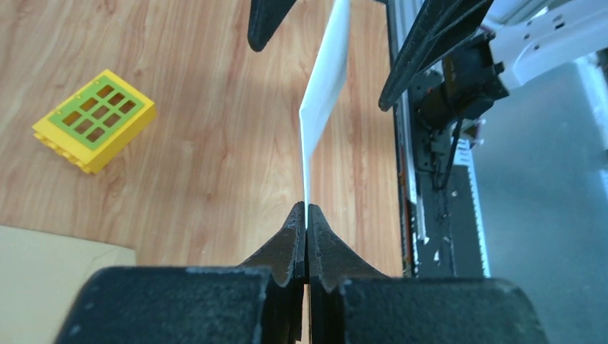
Do you think the point at (502, 43) or the point at (315, 210) is closer to the camera?
=> The point at (315, 210) is closest.
Range to the point at (130, 302) in centimeters?
=> Close to 3.1 cm.
Compared with the point at (125, 61), is the point at (363, 102) farther from the camera? True or false?
=> true
What's the distance to the point at (123, 88) from the camera position in centimeters?
=> 34.2 cm, roughly.
Looking at this photo, what's the depth of the point at (407, 55) in centimeters?
=> That's 14.7 cm.
